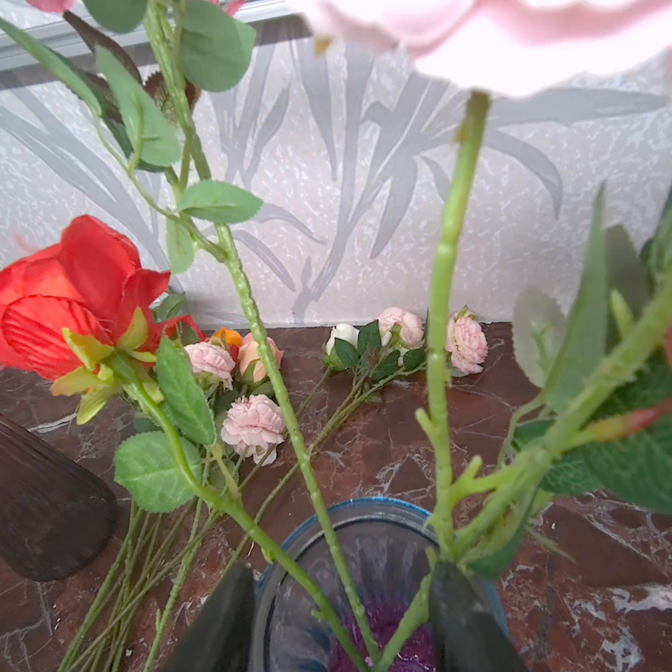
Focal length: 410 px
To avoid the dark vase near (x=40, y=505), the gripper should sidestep right.
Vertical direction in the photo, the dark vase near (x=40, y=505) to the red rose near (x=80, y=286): up.
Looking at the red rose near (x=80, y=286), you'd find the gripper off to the right in this shot.
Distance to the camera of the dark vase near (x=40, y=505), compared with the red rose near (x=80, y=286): farther.
